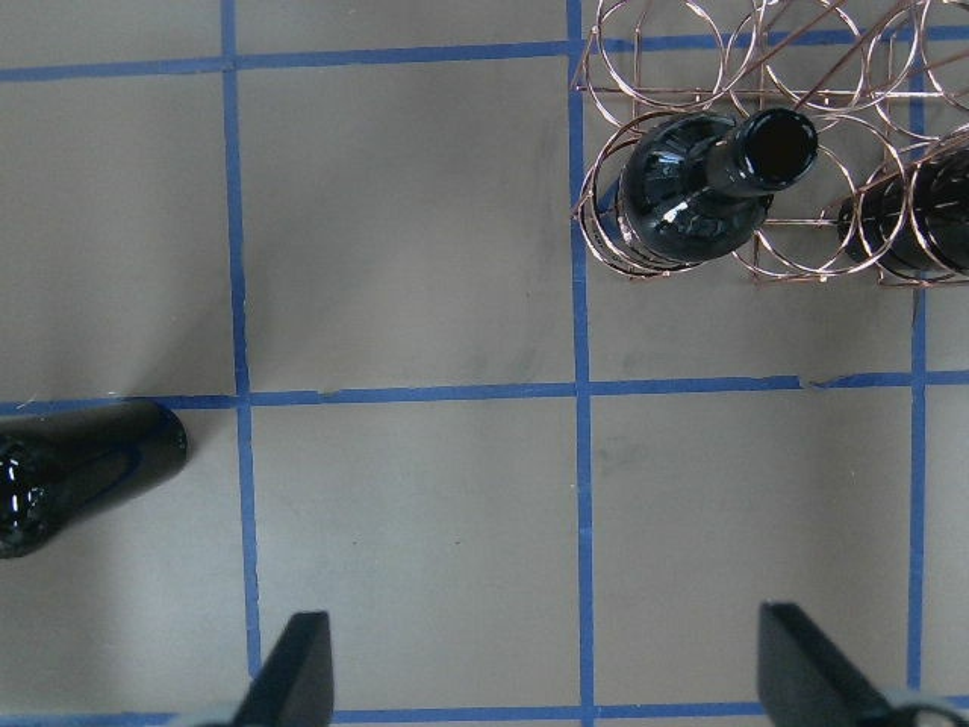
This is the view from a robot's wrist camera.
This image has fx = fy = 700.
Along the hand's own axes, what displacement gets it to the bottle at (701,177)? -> 7.7 centimetres to the right / 12.3 centimetres up / 14.4 centimetres forward.
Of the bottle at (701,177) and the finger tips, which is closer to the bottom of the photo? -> The finger tips.
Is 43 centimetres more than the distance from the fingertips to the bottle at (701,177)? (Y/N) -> Y.
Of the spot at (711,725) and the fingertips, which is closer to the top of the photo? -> The fingertips.
